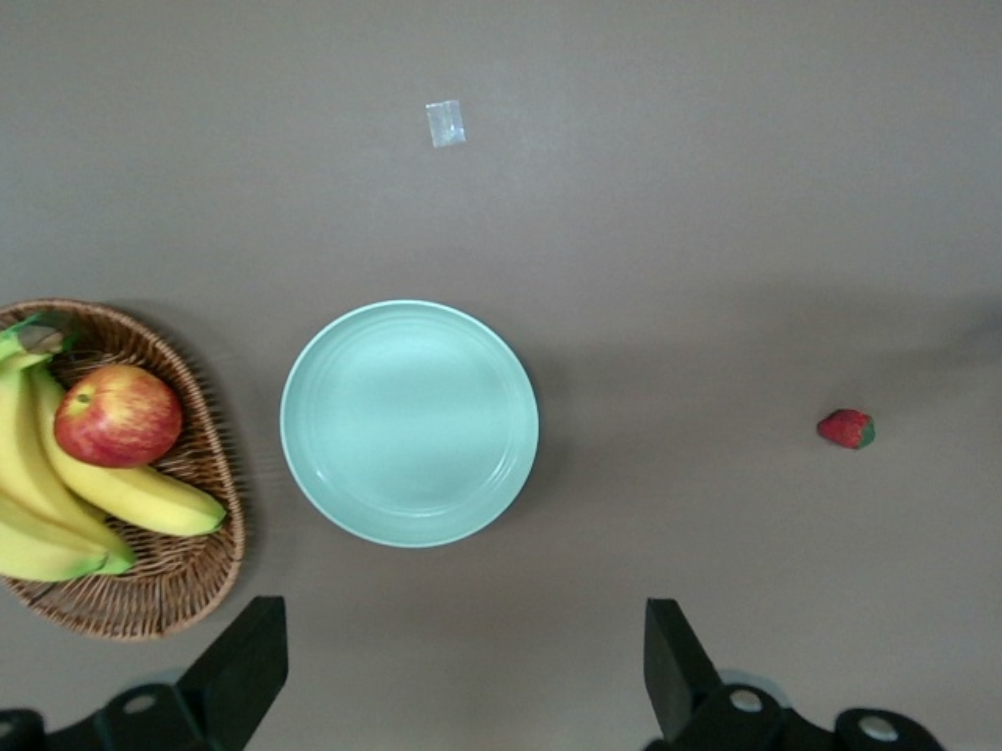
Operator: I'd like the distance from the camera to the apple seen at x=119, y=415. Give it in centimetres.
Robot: 40.7 centimetres
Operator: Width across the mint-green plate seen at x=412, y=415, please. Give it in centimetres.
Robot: 19.6 centimetres
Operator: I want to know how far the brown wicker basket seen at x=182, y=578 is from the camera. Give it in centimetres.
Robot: 50.3 centimetres
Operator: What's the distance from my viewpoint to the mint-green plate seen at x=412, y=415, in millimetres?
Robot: 483 millimetres
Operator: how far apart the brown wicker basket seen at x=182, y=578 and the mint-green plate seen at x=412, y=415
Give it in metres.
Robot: 0.241 metres
